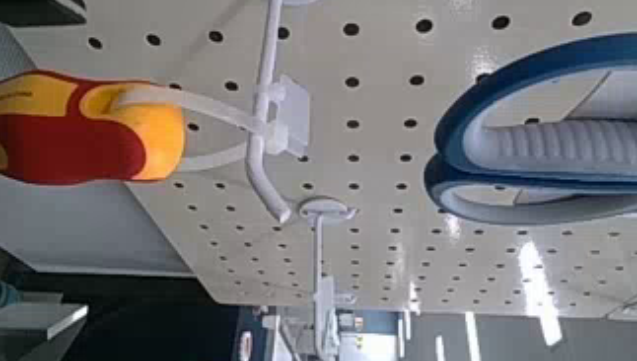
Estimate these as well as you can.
- Who is nearer to the camera, the point at 16,261 or the point at 318,192? Answer in a sentence.
- The point at 318,192 is the nearer one.
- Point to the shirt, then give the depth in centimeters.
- The camera can't see the shirt from here.
- Give the pixel coordinates of the red handle.
- 34,129
- What's the distance from my viewpoint to the point at 302,285 (centimeters)? Tell me briefly.
- Close to 42.0 cm.
